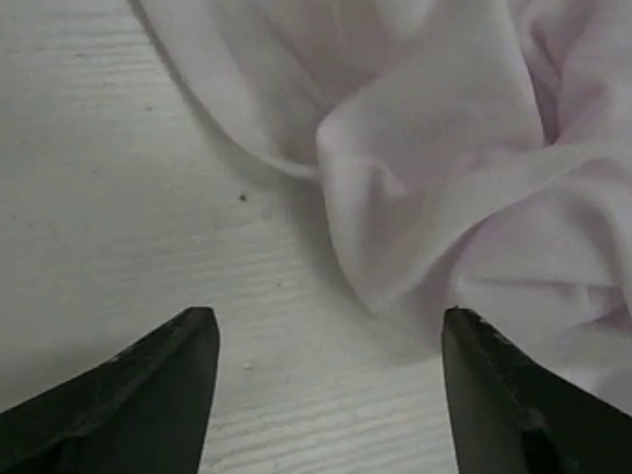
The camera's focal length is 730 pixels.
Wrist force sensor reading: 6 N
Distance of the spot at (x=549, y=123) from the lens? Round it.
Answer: roughly 0.20 metres
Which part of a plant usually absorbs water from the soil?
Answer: The roots
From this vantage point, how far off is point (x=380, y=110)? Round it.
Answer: roughly 0.19 metres
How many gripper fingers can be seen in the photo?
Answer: Two gripper fingers can be seen.
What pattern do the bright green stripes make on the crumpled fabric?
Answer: No green stripes; it's plain pale pink.
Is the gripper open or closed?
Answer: The gripper is open.
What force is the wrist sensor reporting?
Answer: 6 N
